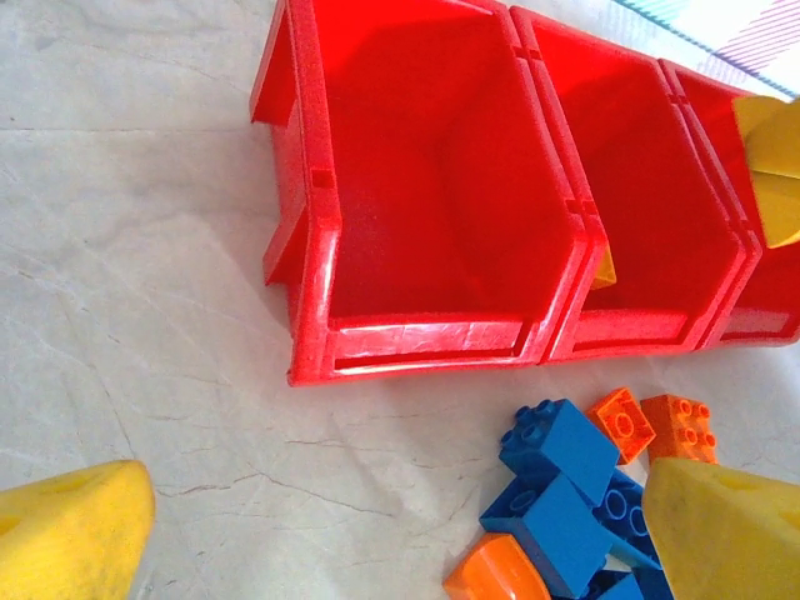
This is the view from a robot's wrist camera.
Operator: Which direction, right or left, gets the orange curved lego at x=495, y=571 over to the small orange brick at x=618, y=415?
Robot: right
Operator: Which direction on screen, down or up, brings the orange curved lego at x=495, y=571 to the small orange brick at x=618, y=415?
Robot: up
